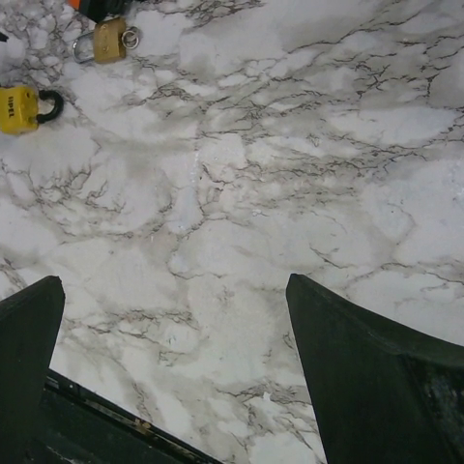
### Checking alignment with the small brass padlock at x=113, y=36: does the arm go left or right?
Left

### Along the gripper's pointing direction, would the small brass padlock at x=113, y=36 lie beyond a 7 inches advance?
Yes

